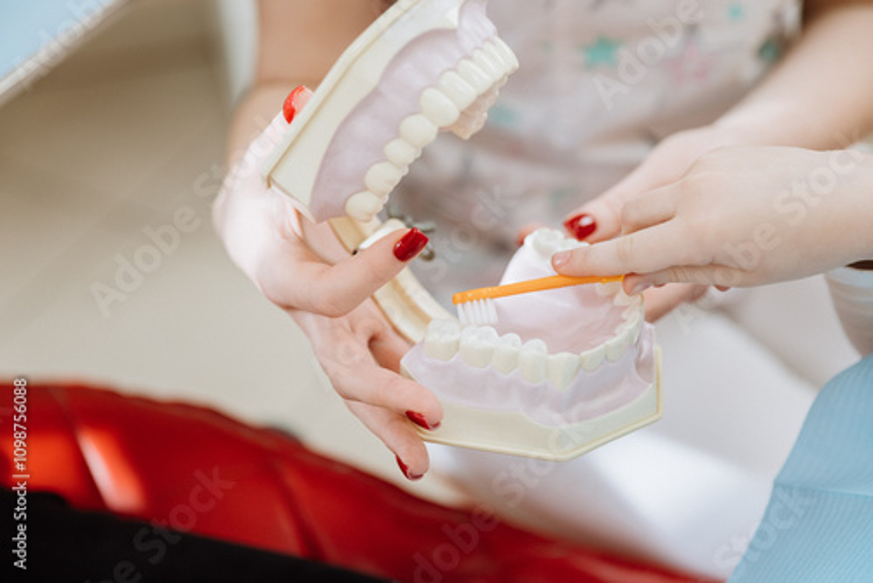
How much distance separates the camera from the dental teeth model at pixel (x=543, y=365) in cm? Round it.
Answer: 52 centimetres
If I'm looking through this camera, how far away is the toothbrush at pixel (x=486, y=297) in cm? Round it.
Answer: 53 centimetres
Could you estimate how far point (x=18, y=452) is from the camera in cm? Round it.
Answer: 72 centimetres
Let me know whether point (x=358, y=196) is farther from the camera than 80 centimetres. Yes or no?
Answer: no
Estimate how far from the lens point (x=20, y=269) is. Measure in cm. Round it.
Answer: 65 centimetres
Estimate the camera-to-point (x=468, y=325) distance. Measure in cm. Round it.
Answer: 53 centimetres
